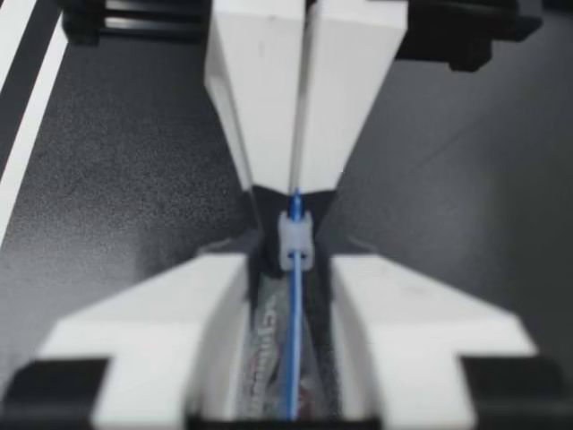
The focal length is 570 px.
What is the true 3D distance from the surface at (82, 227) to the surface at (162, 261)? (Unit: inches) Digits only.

1.9

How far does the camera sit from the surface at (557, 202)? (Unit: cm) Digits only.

37.0

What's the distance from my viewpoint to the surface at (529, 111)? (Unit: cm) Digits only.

40.0

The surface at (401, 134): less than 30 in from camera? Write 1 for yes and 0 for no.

1

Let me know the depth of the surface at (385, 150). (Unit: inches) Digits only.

14.4

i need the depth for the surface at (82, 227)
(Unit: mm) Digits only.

311

